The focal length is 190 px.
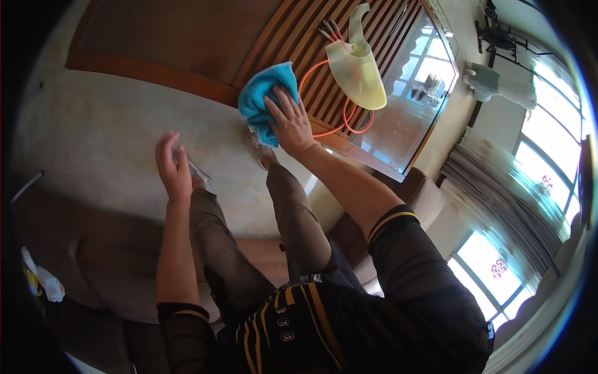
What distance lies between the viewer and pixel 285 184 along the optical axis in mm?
638

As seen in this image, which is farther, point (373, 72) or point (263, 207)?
point (263, 207)

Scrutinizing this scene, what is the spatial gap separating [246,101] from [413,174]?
1121mm

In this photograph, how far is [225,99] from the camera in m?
0.335

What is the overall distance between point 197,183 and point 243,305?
0.556 meters

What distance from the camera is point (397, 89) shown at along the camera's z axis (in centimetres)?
299.3

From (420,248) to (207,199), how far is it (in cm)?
71.8

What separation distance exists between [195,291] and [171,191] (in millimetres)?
205

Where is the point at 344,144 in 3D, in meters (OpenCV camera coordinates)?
(0.123, -0.114, 0.550)

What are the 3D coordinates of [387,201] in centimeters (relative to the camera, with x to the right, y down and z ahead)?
(13.3, 2.9, 28.0)

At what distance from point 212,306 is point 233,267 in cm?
13.5

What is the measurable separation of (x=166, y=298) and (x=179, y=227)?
0.142 m

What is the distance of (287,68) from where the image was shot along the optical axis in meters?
0.346

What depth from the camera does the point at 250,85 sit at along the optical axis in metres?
0.325

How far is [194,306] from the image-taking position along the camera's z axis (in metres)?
0.252

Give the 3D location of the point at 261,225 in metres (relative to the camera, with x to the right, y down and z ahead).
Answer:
(-0.273, 0.276, 1.207)

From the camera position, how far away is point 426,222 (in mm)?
1333

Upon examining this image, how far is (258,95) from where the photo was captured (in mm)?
338

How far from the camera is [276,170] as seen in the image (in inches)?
31.56
